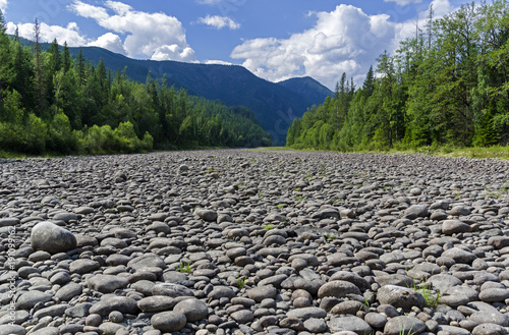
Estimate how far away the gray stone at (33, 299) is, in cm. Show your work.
Endpoints: (15, 305), (51, 294)
Real size ≈ 34.8 cm
Apparent size = √((51 − 15)² + (305 − 294)²) = 38 px
Focal length ≈ 300 px
Distance = focal length × real size ÷ apparent size = 300 × 34.8 ÷ 38 = 274.7 cm
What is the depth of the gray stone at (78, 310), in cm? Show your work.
Endpoints: (64, 312), (91, 306)
Real size ≈ 23.8 cm
Apparent size = √((91 − 64)² + (312 − 306)²) = 28 px
Distance = focal length × real size ÷ apparent size = 300 × 23.8 ÷ 28 = 255.0 cm
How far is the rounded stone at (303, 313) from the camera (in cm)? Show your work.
Endpoints: (286, 315), (326, 311)
Real size ≈ 36.7 cm
Apparent size = √((326 − 286)² + (315 − 311)²) = 40 px
Distance = focal length × real size ÷ apparent size = 300 × 36.7 ÷ 40 = 275.2 cm
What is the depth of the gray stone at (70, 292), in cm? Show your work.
Endpoints: (56, 297), (81, 284)
Real size ≈ 28.0 cm
Apparent size = √((81 − 56)² + (297 − 284)²) = 28 px
Distance = focal length × real size ÷ apparent size = 300 × 28.0 ÷ 28 = 300.0 cm
